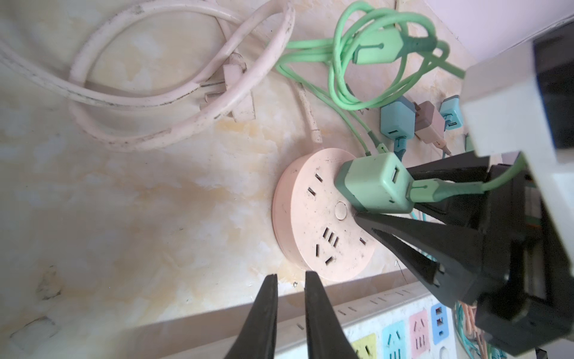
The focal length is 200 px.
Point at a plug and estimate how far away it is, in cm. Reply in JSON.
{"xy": [373, 180], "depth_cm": 13.5}
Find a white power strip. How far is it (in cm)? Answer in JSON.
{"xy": [365, 316], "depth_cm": 16.5}
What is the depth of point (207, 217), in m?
0.138
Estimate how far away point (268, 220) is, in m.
0.161
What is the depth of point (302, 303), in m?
0.167
